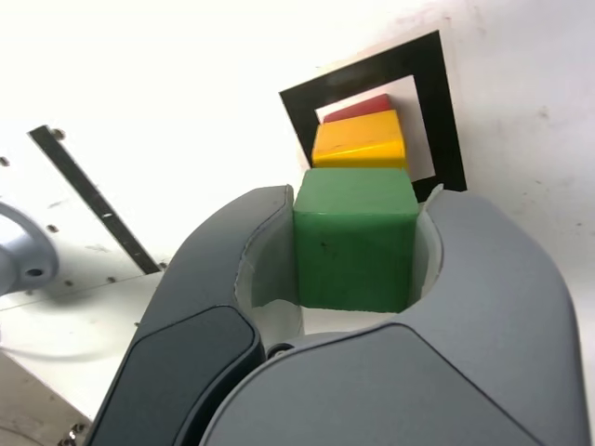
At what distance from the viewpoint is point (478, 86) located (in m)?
0.210

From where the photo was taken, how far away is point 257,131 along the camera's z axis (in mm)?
245

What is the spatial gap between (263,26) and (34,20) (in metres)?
0.144

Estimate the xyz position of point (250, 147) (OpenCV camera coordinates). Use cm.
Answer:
(-3.1, -5.3, 25.2)

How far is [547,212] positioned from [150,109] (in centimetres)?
28.3

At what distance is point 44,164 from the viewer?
284mm

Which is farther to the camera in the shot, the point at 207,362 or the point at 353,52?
the point at 353,52

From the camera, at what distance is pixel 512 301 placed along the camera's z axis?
0.212ft

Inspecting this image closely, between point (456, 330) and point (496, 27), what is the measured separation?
7.78 inches

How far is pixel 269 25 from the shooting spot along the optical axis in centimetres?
20.6

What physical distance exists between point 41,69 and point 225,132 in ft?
0.420

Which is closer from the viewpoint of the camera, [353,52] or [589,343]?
[353,52]

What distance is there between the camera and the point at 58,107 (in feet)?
0.832

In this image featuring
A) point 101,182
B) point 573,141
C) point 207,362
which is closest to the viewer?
point 207,362

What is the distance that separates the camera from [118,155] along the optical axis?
270mm

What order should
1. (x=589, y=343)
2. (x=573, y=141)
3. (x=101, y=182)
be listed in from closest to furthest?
(x=573, y=141)
(x=101, y=182)
(x=589, y=343)

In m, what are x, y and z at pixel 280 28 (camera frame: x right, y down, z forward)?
(-0.008, -0.112, 0.207)

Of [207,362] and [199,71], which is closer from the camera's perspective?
[207,362]

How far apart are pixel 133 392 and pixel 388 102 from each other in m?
0.205

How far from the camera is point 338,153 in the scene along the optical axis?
0.519 ft

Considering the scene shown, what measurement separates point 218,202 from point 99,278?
0.166 metres

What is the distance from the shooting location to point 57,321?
1.336 feet

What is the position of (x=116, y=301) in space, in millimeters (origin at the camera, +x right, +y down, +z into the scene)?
(-183, 80, 371)
